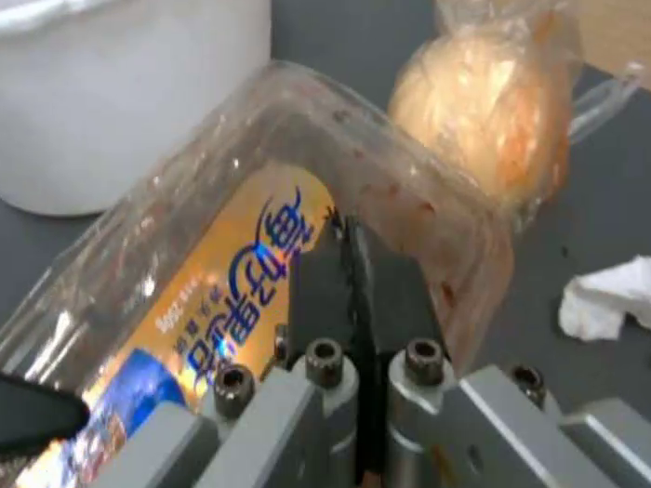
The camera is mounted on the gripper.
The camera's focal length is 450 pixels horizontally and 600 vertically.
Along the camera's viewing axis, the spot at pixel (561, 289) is 8 inches out.
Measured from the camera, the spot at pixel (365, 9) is 14 inches away.
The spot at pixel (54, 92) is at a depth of 7 inches.
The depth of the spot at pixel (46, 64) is 7 inches.
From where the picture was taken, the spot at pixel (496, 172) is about 8 inches away.
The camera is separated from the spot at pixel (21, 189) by 9 inches.
